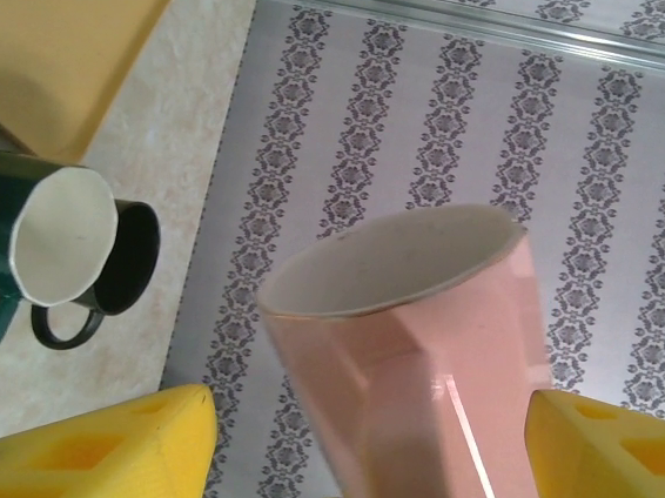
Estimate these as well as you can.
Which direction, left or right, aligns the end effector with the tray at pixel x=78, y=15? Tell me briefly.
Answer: My answer: left.
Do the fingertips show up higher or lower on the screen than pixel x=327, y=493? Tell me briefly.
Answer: In the picture, the fingertips appear higher than pixel x=327, y=493.
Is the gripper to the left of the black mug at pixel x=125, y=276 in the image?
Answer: no
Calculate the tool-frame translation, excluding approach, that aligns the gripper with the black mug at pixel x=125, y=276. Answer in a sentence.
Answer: It's 205 mm to the left and 124 mm down in the gripper's frame.
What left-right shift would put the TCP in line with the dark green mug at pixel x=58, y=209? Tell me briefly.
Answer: About 203 mm to the left.
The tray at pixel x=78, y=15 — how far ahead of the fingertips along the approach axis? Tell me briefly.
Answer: Close to 348 mm.
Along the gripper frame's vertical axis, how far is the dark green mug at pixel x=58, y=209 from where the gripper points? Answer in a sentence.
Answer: It's 41 mm down in the gripper's frame.
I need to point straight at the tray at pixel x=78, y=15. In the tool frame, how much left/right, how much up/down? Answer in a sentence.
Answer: The sideways and vertical offset from the gripper's axis to the tray at pixel x=78, y=15 is 241 mm to the left and 73 mm up.
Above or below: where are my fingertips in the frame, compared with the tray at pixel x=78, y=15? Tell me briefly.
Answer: The fingertips appear below the tray at pixel x=78, y=15 in the frame.
